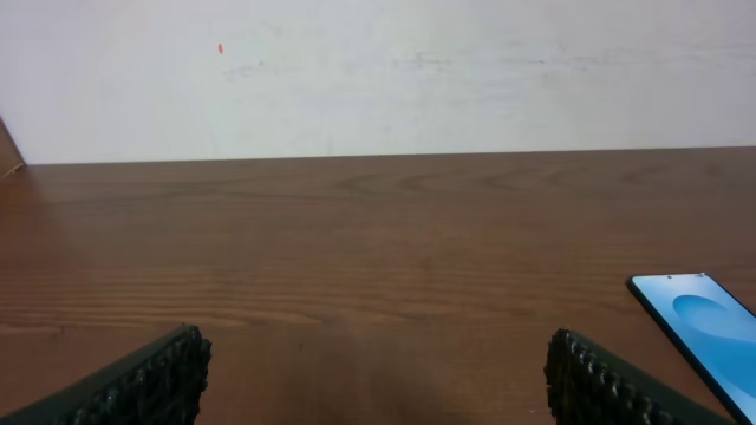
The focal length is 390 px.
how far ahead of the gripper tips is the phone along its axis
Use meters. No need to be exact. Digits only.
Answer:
0.16
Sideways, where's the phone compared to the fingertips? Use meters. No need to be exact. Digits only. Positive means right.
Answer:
0.26
